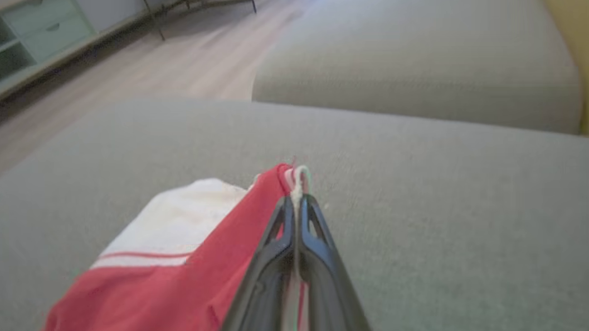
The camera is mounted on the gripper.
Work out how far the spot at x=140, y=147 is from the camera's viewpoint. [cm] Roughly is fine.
35 centimeters.

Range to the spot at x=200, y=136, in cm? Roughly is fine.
35 centimeters.

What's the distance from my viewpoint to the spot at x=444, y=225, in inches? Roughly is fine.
8 inches.

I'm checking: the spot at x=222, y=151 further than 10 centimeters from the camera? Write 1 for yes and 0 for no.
1

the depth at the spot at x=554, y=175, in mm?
214 millimeters.

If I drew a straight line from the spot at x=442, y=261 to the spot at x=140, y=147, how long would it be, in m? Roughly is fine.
0.36 meters.

